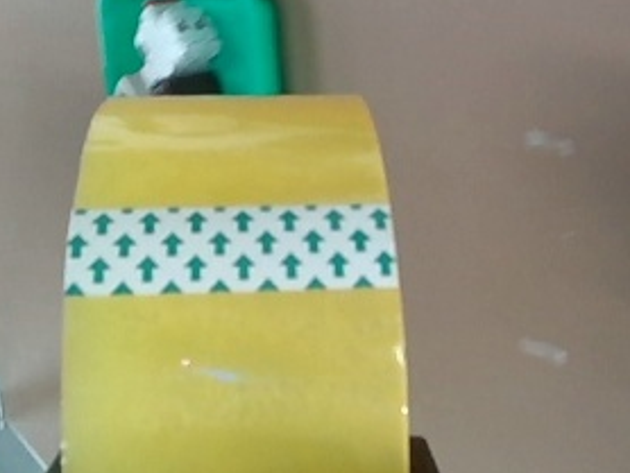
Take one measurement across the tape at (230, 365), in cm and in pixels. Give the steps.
Physical span ≈ 5.0 cm
Edges: (61, 399), (405, 378)
Span in the image = √((405 - 61)² + (399 - 378)²) = 345 px
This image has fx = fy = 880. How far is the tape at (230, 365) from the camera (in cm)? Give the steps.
Depth = focal length · physical span / span in the image = 880 · 5.0 / 345 = 12.8 cm
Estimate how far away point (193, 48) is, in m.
0.708
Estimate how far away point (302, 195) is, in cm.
14.1
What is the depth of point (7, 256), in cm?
132.4
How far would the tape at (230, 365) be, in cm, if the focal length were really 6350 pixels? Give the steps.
Depth = focal length · physical span / span in the image = 6350 · 5.0 / 345 = 92.0 cm
